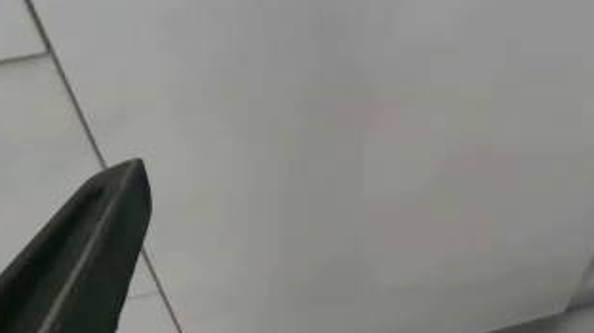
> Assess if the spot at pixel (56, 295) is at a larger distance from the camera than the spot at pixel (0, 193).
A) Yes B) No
B) No
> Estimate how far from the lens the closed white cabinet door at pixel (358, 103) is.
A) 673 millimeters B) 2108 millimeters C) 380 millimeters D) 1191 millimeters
C) 380 millimeters
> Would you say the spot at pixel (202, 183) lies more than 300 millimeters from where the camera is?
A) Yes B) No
A) Yes
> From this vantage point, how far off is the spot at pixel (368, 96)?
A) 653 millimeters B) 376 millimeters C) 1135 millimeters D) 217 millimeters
B) 376 millimeters
